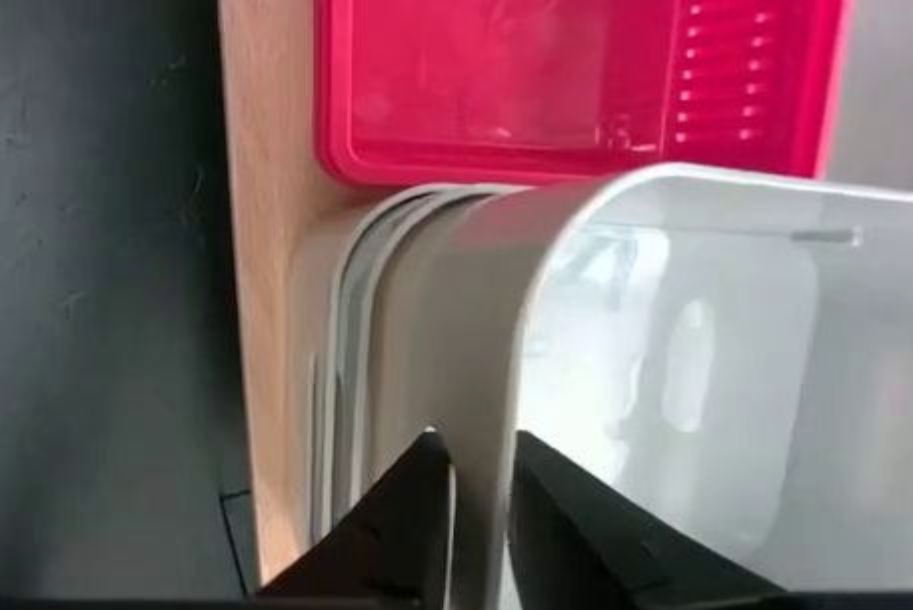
in my own camera frame should I move up or down so I'm pointing straight at the red basket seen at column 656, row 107

Needs to go up.

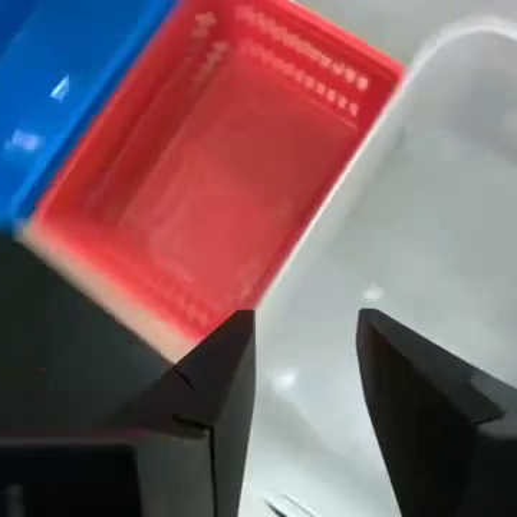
in my own camera frame should I move up or down so I'm pointing straight at the blue basket seen at column 22, row 81

Needs to go up.

